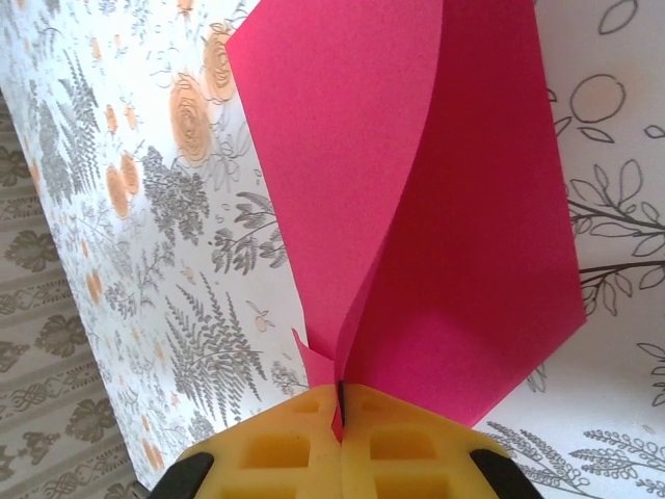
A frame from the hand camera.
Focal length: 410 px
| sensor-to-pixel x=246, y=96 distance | 6.1 in |
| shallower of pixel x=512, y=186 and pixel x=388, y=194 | pixel x=512, y=186 |
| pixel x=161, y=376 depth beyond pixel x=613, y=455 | 10.1 in |
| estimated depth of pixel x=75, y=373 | 25.0 in |
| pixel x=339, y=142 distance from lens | 5.0 in |
